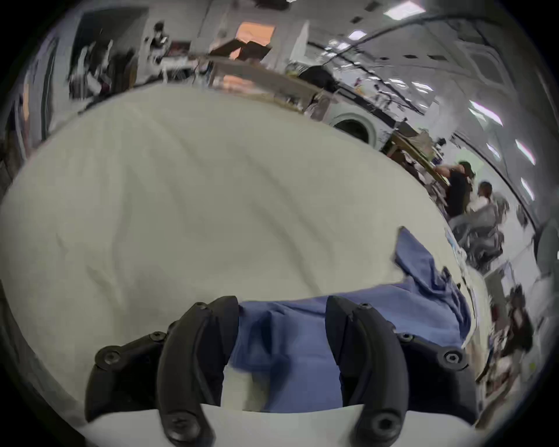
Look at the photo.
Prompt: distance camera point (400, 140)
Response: Maybe 109 cm.

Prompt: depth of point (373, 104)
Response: Roughly 90 cm.

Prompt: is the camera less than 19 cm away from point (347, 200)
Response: nope

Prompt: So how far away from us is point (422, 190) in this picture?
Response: That's 77 cm.

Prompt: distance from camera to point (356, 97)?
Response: I'd estimate 90 cm.

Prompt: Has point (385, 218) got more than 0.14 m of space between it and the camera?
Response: yep

